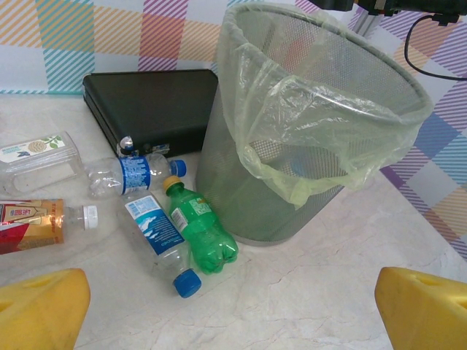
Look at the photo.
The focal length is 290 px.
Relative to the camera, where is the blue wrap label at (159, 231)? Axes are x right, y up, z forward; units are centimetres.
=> [-9.0, -7.1, 36.8]
